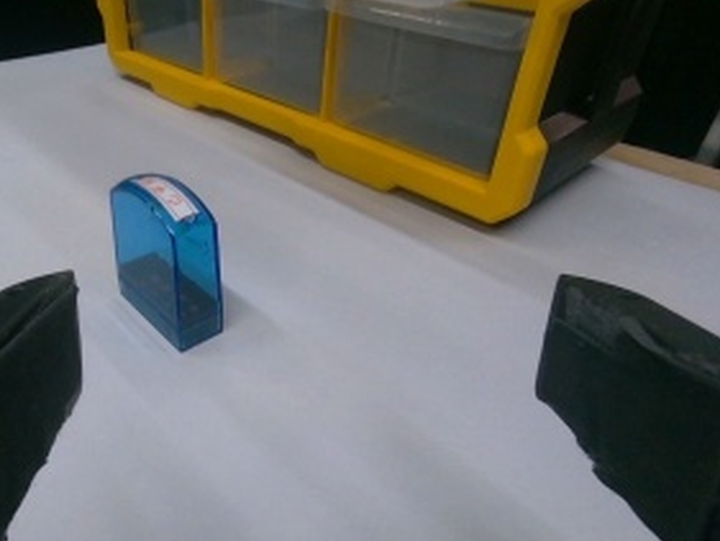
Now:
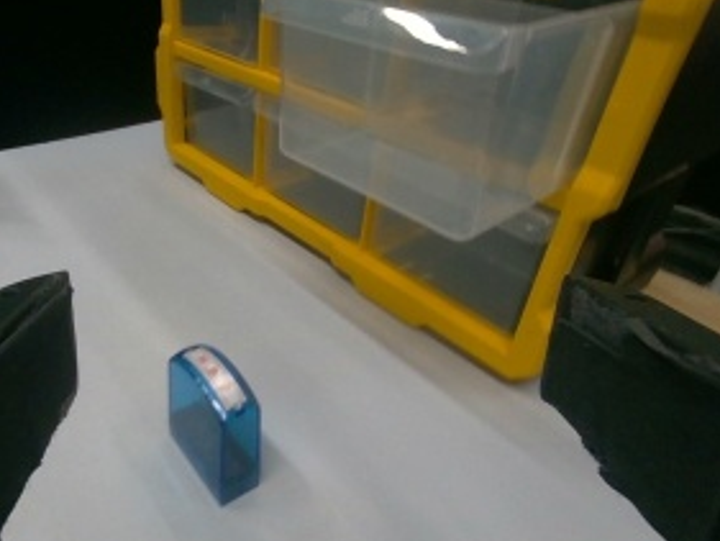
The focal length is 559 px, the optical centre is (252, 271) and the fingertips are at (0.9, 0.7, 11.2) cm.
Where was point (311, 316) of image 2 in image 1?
[273, 189]
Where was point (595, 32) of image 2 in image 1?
out of view
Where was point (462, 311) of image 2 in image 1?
[435, 163]
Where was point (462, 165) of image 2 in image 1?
out of view
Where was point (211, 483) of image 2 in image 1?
[168, 331]
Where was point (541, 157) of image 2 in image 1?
out of view
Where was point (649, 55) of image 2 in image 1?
out of view
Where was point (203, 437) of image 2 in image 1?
[156, 286]
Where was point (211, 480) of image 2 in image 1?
[168, 329]
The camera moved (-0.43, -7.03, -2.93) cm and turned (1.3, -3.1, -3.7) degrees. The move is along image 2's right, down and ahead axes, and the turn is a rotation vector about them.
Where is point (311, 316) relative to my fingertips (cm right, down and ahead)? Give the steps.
In image 1: (273, 189)
Lens distortion: small
Corrected for the turn = (273, 189) rotated by (-1.3, 3.1, 3.7) degrees = (308, 204)
Shift in y = 204 − 316 = -112 px
Pixels from centre = 204 − 271 = -67 px
Depth = (focal length × move down − pixels from centre × move ahead) ÷ shift = (559 × (-7.03) − (-67) × (-2.93)) ÷ (-112) = (-3929.77 − 196.31) ÷ (-112) = -4126.08 ÷ (-112) = 36.8 cm
Right of the camera = (x − centre x) × depth ÷ focal length = (311 − 252) × 36.8 ÷ 559 = 3.9 cm
Down from the camera = (y − centre y) × depth ÷ focal length = (316 − 271) × 36.8 ÷ 559 = 3.0 cm
Offset = (right, down, depth) − fingertips = (3.9, 3.0, 36.8) − (0.9, 0.7, 11.2) = (3.0, 2.3, 25.6) cm
Is that point where the fingertips would close? no
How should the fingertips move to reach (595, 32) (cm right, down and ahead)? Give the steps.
In image 1: out of view, so can't triangulate
Depth by eye ≈ 20.1 cm
Right of the camera ≈ 12.5 cm
Down from the camera ≈ -8.7 cm
Offset = (right, down, depth) − fingertips = (12.5, -8.7, 20.1) − (0.9, 0.7, 11.2) = (11.6, -9.4, 8.9) cm
Is that point where the fingertips would close? no
